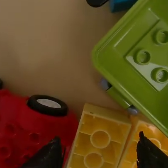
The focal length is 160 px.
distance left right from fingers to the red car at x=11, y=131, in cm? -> 5.5cm to the left
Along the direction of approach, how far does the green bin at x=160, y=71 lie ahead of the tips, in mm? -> 24mm
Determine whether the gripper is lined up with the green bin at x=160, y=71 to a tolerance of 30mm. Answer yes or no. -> no
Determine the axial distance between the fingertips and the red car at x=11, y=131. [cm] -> 0.9cm
